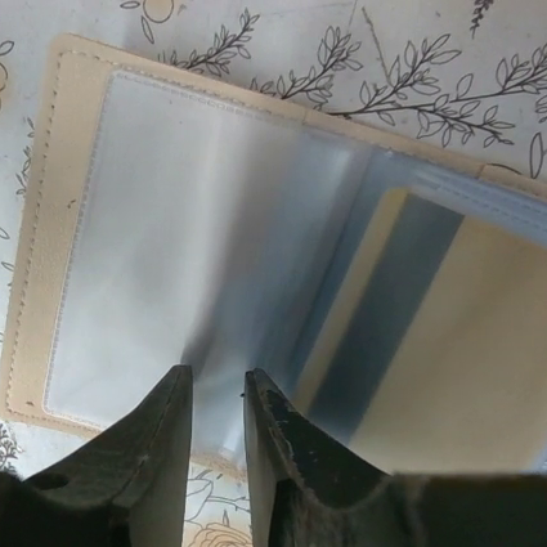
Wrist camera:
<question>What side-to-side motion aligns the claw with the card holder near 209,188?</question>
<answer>Roughly 0.2 cm left for the card holder near 209,188.</answer>
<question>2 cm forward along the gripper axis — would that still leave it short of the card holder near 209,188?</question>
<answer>Yes</answer>
